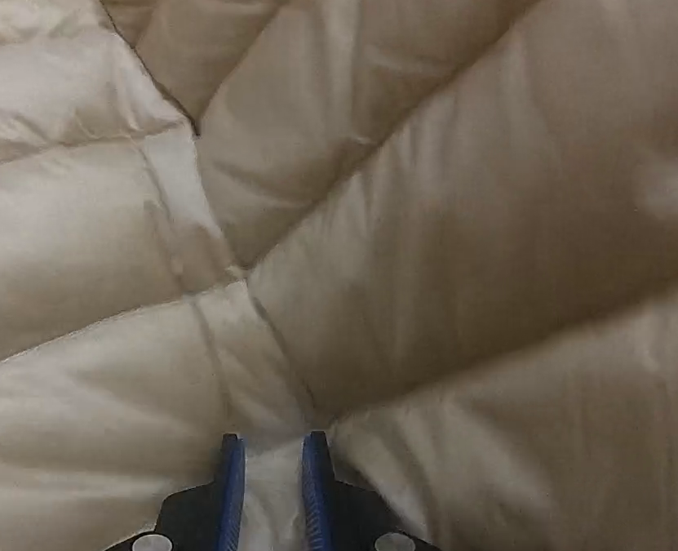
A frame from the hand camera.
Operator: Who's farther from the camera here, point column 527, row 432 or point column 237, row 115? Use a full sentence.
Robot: Of the pair point column 527, row 432 and point column 237, row 115, the one farther out is point column 237, row 115.
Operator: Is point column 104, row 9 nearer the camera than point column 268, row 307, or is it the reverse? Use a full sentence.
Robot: Of point column 104, row 9 and point column 268, row 307, the shallower in depth is point column 268, row 307.
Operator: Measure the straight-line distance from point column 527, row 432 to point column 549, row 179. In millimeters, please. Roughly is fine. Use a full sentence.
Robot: Point column 527, row 432 and point column 549, row 179 are 39 mm apart.
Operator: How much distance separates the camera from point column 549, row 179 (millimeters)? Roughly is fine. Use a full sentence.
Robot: Looking through the camera, point column 549, row 179 is about 75 mm away.
